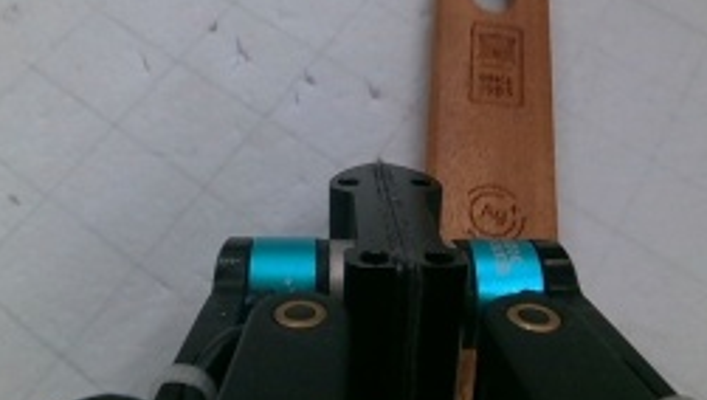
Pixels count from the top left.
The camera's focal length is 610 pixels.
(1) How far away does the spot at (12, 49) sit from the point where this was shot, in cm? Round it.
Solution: 13 centimeters
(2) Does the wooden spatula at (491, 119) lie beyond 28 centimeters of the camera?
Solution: no
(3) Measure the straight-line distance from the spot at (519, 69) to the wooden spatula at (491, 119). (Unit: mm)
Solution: 14 millimeters
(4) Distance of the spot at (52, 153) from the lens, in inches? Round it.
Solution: 5 inches
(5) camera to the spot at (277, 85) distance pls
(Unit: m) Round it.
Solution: 0.13 meters
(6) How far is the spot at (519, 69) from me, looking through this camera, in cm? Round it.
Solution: 13 centimeters
